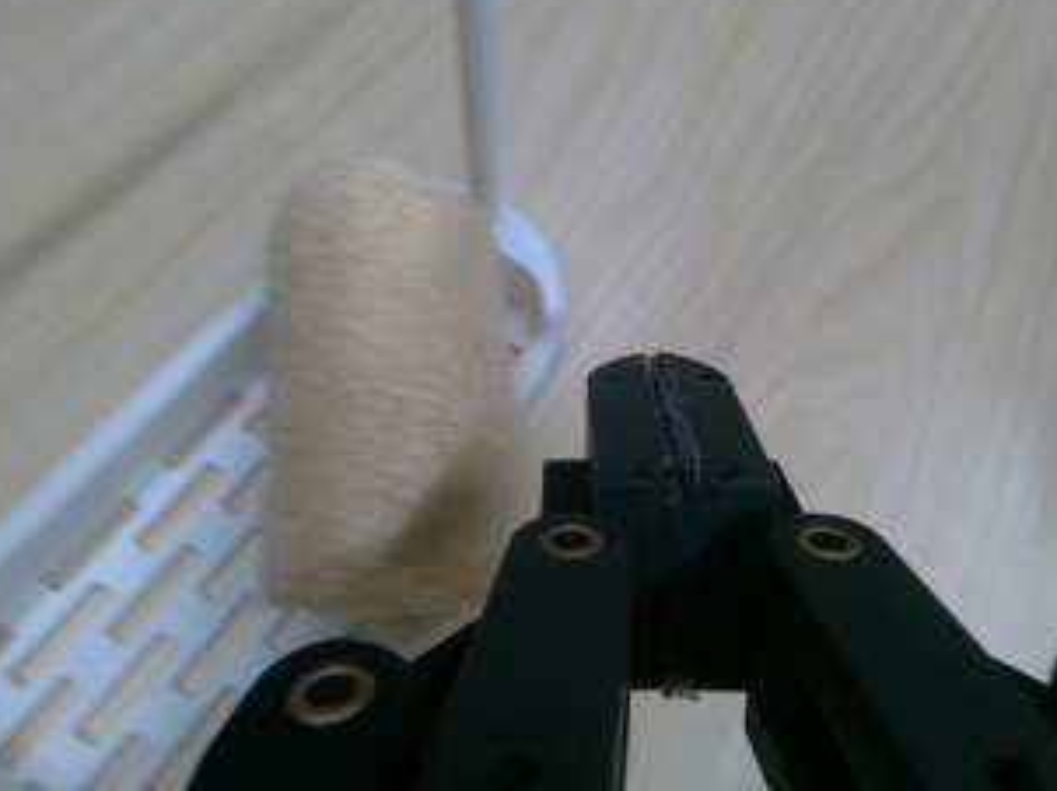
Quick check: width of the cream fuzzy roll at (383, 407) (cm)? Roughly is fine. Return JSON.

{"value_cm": 4}

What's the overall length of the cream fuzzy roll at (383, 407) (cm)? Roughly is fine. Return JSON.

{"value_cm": 8}

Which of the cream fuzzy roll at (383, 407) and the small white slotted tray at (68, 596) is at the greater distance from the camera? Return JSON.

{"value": "small white slotted tray"}

